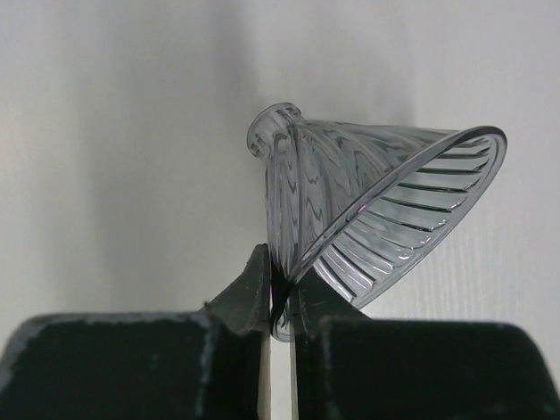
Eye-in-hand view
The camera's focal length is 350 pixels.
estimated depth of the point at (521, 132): 0.195 m
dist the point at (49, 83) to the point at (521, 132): 0.257 m
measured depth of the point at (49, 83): 0.180 m
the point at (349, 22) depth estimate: 0.183 m
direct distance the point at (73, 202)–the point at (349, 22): 0.176 m
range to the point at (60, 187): 0.186 m
